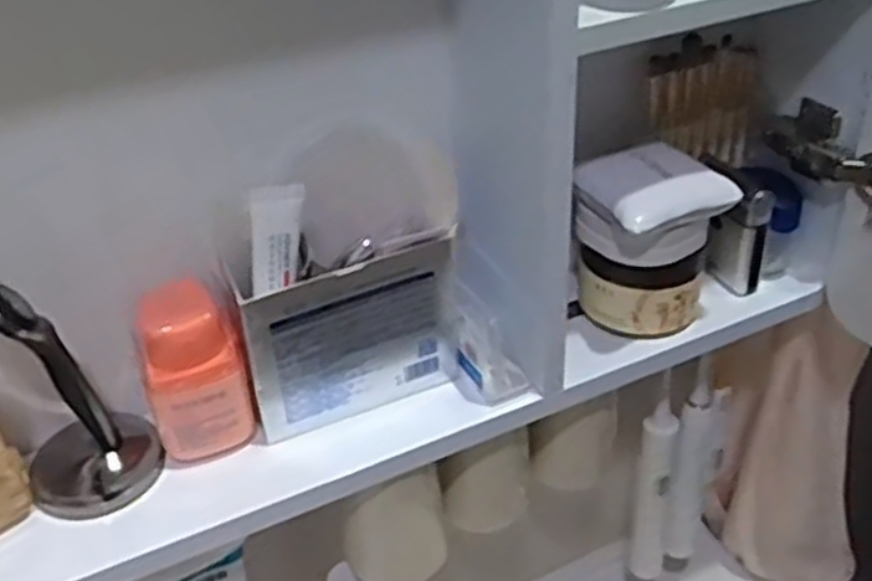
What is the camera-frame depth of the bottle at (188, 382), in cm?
47.6
